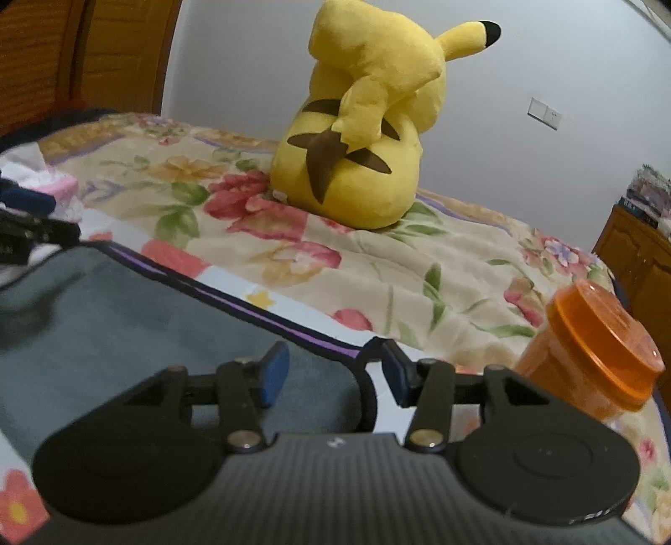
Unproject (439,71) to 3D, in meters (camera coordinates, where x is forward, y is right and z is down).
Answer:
(0.337, 0.138, -0.279)

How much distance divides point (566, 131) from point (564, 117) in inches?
2.66

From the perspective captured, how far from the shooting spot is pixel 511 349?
31.1 centimetres

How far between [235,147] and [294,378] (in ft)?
2.045

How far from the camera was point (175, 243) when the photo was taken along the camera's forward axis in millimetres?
320

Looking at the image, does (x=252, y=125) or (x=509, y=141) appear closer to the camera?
(x=509, y=141)

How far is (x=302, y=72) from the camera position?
121.7 centimetres

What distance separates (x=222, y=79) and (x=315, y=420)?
169.0 cm

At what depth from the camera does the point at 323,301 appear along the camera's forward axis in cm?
30.6

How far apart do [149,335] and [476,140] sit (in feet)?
4.679

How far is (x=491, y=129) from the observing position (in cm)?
115.6

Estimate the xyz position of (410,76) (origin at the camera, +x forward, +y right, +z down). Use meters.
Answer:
(0.325, 0.092, -0.253)

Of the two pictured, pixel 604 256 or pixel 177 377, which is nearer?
pixel 177 377

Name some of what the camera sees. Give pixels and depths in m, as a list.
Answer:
- towel (125, 318): 0.181 m
- orange lidded jar (595, 352): 0.096 m

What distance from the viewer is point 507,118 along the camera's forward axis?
110.8cm

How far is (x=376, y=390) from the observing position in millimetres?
209

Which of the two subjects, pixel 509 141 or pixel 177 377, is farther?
pixel 509 141

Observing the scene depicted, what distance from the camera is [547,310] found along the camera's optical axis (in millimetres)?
130
